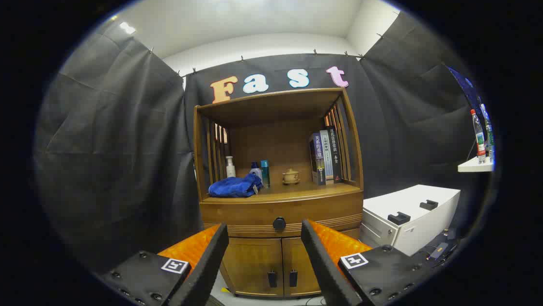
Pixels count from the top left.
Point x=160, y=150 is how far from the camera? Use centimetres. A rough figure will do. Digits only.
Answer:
102
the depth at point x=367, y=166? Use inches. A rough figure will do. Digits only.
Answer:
46
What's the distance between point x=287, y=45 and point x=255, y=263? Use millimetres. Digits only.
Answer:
2363
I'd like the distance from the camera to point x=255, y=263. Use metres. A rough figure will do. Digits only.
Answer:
0.49
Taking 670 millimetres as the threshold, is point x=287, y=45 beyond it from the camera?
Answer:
yes
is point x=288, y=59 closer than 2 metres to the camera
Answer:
yes
